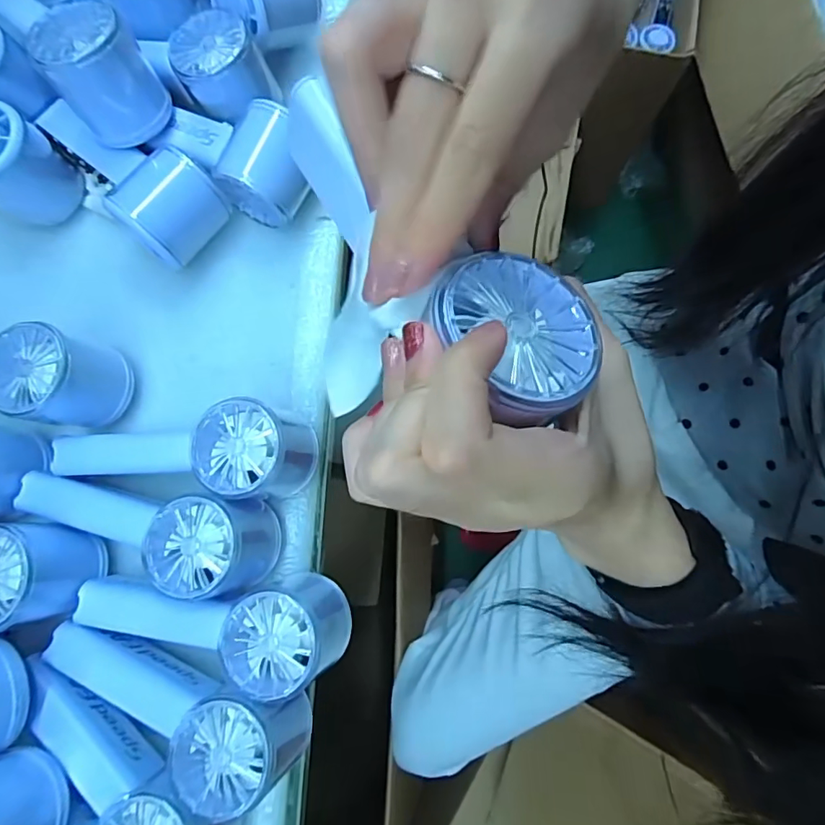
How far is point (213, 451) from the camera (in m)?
0.277
